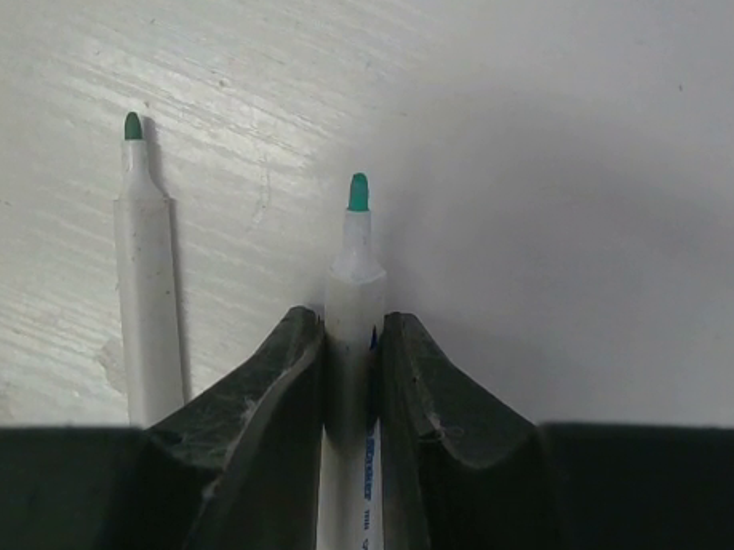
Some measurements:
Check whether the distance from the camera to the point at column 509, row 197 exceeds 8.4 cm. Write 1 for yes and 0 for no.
1
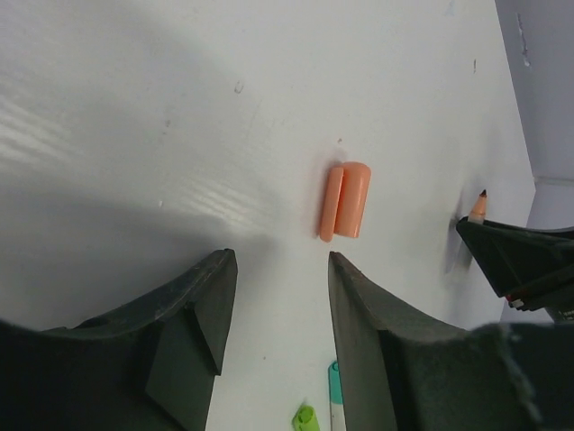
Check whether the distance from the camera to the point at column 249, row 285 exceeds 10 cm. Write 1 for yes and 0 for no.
1
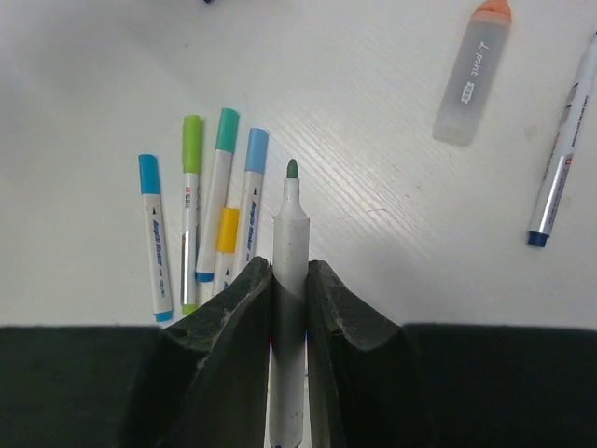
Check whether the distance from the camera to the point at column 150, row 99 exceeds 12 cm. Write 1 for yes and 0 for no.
1
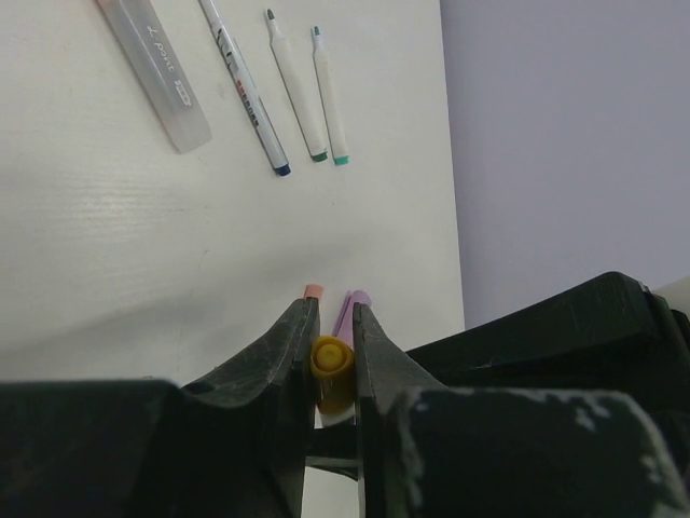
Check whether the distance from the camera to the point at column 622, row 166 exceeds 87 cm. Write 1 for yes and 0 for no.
0
